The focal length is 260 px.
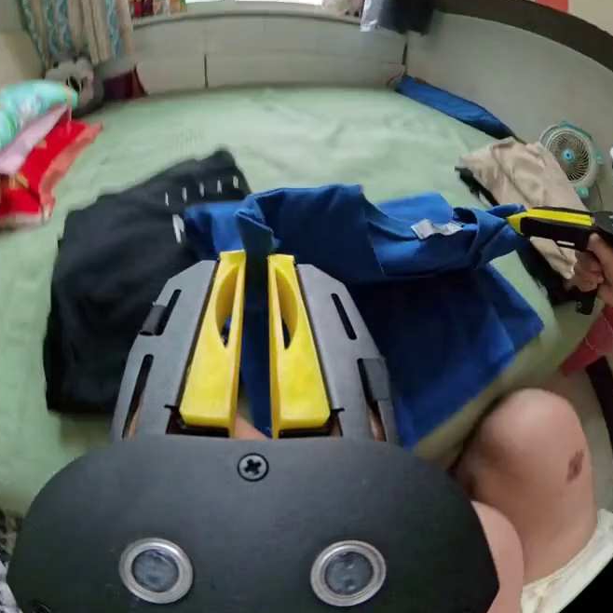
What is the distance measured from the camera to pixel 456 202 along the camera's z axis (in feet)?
1.60

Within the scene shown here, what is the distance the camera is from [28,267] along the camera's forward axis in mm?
265

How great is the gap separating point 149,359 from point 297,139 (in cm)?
69.3

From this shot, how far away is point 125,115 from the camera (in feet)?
2.42

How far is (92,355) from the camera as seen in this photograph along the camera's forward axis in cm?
20.3

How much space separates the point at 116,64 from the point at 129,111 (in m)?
0.41

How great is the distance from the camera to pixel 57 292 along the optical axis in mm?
185

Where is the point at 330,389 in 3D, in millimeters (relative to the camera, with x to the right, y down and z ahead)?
(7, 24, 76)

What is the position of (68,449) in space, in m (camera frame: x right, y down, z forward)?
(-0.234, 0.163, 0.177)

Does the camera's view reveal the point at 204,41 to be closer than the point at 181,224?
No

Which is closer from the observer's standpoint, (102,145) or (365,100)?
(102,145)

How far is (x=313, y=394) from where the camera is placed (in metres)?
0.07

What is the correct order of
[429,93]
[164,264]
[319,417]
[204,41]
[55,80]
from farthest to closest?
[429,93]
[204,41]
[55,80]
[164,264]
[319,417]

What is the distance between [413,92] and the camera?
1159 millimetres

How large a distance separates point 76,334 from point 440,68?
78.49 inches

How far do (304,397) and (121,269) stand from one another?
0.28 meters

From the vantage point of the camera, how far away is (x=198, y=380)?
2.75 inches

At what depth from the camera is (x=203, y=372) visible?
0.236ft

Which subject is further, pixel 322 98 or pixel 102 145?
pixel 322 98

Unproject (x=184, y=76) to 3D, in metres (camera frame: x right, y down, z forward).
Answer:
(-0.606, -1.225, 0.945)

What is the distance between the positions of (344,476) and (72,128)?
3.569 feet

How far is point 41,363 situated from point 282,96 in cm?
127.4

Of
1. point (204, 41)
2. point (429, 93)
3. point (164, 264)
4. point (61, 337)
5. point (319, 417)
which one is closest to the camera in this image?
point (319, 417)
